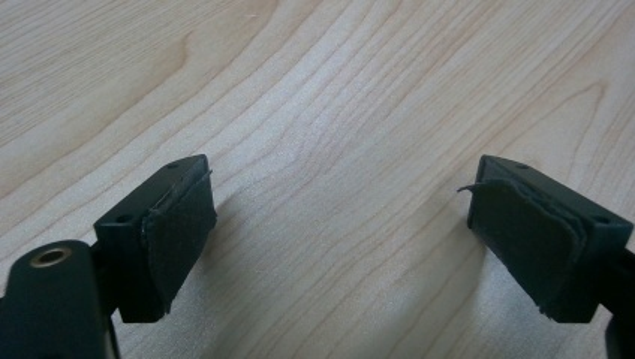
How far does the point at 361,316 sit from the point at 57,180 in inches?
4.25

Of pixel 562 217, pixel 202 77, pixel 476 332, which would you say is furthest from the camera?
pixel 202 77

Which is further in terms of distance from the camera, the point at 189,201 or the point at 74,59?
the point at 74,59

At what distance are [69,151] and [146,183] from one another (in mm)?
60

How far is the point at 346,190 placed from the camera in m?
0.109

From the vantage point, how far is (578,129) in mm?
122

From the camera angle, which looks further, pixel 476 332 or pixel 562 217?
pixel 476 332

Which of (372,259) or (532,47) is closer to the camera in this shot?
(372,259)

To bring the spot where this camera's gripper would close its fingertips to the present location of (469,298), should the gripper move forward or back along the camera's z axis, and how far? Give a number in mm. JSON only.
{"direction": "back", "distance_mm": 18}

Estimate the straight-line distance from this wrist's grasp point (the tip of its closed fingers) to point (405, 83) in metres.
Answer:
0.054

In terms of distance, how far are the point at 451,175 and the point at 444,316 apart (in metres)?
0.046

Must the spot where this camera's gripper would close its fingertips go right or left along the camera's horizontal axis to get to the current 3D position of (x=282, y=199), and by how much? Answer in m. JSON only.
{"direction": "left", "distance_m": 0.022}

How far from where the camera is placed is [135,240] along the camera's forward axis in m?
0.061

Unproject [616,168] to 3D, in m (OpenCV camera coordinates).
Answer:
(0.107, -0.004, 0.115)

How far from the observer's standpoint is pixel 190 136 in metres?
0.116

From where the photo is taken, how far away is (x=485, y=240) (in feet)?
0.312

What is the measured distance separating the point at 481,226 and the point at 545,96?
7.3 centimetres

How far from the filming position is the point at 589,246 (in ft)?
0.200

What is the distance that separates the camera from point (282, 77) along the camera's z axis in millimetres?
129

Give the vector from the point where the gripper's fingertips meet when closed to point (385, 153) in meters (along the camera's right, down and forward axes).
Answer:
(0.014, -0.016, 0.003)

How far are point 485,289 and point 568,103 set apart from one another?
0.280 ft

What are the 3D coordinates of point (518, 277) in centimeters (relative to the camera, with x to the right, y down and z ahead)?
(4.8, 2.4, 7.7)

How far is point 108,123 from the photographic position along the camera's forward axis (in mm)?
118

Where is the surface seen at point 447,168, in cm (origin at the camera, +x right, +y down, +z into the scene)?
(4.6, -0.4, 11.3)

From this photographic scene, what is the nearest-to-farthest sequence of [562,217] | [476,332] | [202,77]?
[562,217], [476,332], [202,77]

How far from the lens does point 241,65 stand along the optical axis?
13.1cm

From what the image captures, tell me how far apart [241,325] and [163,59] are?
0.350 feet
